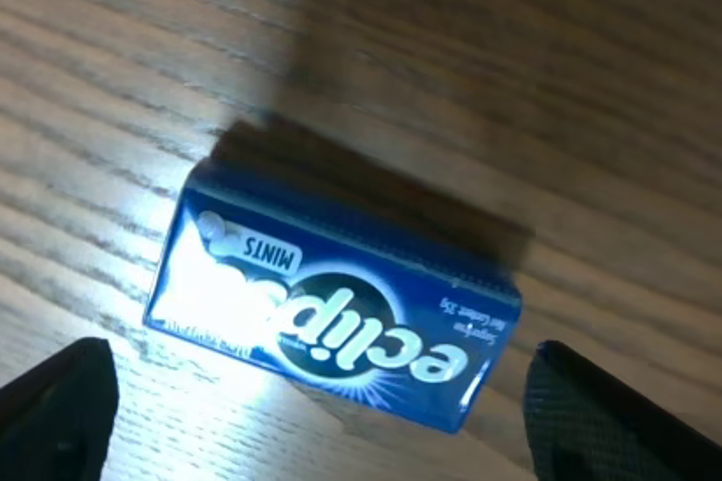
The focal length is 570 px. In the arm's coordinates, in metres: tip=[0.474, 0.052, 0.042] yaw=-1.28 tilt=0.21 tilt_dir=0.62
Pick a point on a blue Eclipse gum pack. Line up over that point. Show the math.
Blue Eclipse gum pack: pixel (304, 288)
Where the gripper would land: (320, 292)
Error right in the picture ≈ -0.004 m
Error up in the picture ≈ 0.001 m
Picture right, in the arm's axes = (cos(yaw), sin(yaw)) = (cos(-1.28), sin(-1.28)) = (0.287, -0.958)
Picture up, in the arm's axes = (-sin(yaw), cos(yaw)) = (0.958, 0.287)
Move = error right · picture right + error up · picture up = -0.004 · (0.287, -0.958) + 0.001 · (0.958, 0.287) = (0.000, 0.004) m
Target = tip + move = (0.474, 0.052) + (0.000, 0.004) = (0.474, 0.056) m
Length of the move = √(0.000² + 0.004²) = 0.004 m
Lined up already (within 0.02 m)? 0.004 < 0.02, so yes
